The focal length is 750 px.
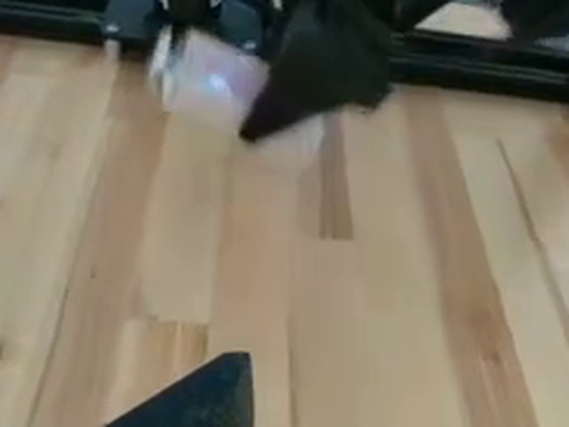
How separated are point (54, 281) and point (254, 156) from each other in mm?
176

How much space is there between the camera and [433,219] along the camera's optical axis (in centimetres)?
51.8

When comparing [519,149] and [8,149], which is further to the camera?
[519,149]

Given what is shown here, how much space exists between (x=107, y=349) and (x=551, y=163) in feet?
1.239

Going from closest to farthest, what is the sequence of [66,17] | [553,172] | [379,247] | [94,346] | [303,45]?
1. [303,45]
2. [94,346]
3. [379,247]
4. [553,172]
5. [66,17]

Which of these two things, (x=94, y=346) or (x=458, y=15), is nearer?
(x=94, y=346)

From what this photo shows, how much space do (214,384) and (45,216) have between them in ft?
1.334

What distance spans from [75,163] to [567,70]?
443mm

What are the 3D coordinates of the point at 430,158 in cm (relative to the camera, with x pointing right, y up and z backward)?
(11.4, 4.2, -57.5)

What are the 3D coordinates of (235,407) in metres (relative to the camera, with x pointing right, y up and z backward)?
(-0.006, -0.024, -0.091)

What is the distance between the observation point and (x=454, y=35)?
2.304 feet

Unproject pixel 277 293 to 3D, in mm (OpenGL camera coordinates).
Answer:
(-3, -48, -445)

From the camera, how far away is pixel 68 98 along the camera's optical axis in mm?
580

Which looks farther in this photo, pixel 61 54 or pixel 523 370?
pixel 61 54

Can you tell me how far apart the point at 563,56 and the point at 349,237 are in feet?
1.118

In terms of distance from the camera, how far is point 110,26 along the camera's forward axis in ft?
2.040

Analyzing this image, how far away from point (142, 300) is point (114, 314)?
0.018m

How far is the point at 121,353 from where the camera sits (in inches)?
15.74

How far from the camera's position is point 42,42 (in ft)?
2.097

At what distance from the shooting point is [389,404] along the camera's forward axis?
0.390 m

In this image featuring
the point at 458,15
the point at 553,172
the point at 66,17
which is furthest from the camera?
the point at 458,15

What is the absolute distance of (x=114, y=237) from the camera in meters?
0.468

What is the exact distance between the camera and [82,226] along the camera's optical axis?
0.472 metres
